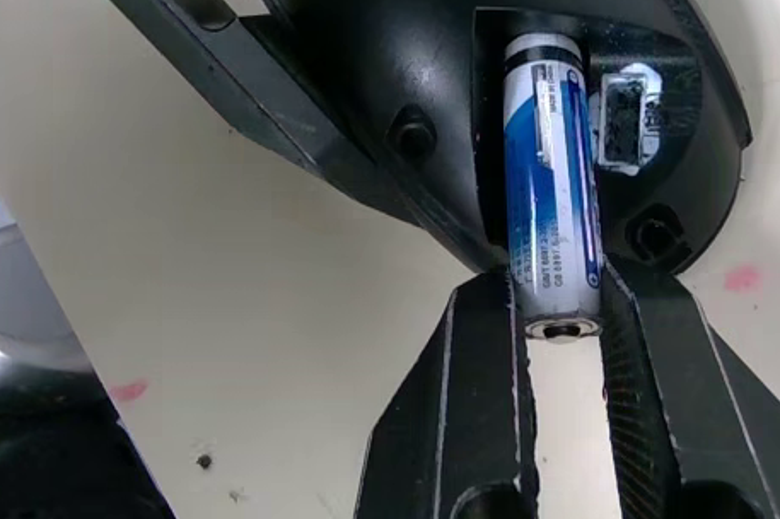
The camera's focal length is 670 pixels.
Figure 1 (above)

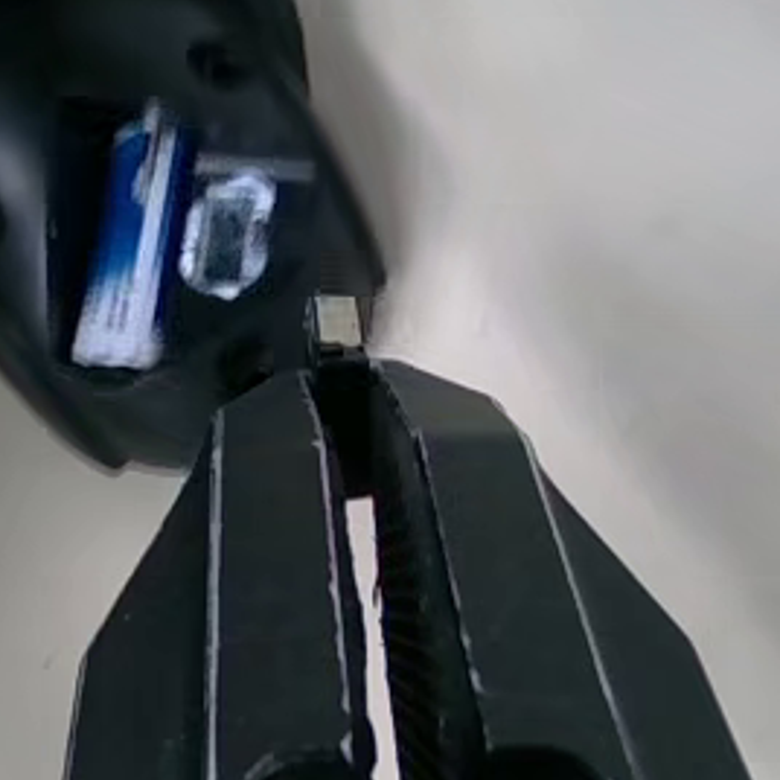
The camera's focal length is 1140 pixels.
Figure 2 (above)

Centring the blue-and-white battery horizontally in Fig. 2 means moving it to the right.
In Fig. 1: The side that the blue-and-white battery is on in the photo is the right.
